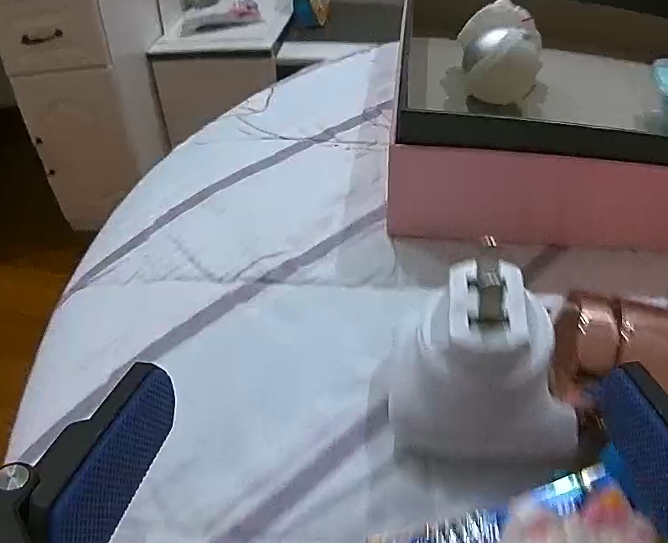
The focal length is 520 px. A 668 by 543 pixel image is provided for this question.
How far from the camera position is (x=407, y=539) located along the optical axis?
0.398 ft

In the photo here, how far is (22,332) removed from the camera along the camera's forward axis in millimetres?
1043

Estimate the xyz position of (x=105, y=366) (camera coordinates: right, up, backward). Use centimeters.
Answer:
(-8.1, -3.5, -16.9)

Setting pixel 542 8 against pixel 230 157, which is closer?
pixel 230 157

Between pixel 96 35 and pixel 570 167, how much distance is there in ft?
3.089

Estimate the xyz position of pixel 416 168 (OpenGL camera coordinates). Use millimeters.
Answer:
(30, 38, -186)

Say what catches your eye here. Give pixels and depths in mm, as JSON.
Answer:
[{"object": "rose-gold pouch", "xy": [655, 343], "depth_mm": 128}, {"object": "white plug adapter", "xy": [480, 379], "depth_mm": 122}, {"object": "white round toy", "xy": [501, 51], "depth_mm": 240}, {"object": "pink box", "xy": [639, 202], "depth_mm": 182}]

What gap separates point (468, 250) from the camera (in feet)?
0.675

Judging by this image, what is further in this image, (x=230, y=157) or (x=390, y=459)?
(x=230, y=157)

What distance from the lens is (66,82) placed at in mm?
915

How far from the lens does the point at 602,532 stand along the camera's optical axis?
92 mm

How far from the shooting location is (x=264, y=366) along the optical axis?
0.170 m

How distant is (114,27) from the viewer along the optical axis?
0.865m

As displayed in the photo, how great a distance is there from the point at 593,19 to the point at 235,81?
2.815 feet

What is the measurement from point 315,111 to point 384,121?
0.039 m

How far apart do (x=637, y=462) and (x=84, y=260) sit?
213mm

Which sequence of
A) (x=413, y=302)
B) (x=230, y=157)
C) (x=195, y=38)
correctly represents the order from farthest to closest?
1. (x=195, y=38)
2. (x=230, y=157)
3. (x=413, y=302)

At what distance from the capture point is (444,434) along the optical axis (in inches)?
5.21
